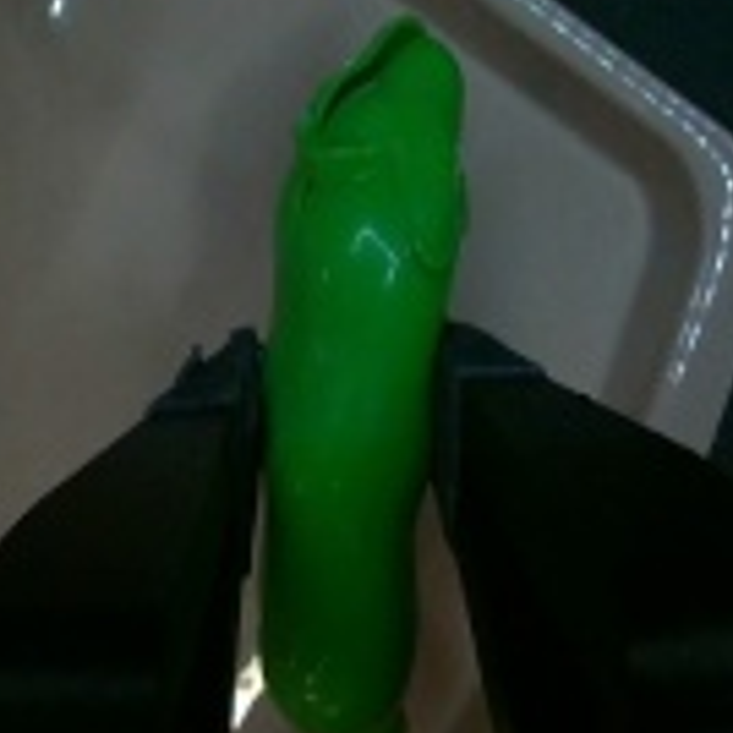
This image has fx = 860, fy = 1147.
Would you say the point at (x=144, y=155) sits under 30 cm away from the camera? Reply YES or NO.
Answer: YES
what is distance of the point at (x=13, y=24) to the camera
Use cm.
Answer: 16.7
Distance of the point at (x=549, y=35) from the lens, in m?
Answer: 0.155
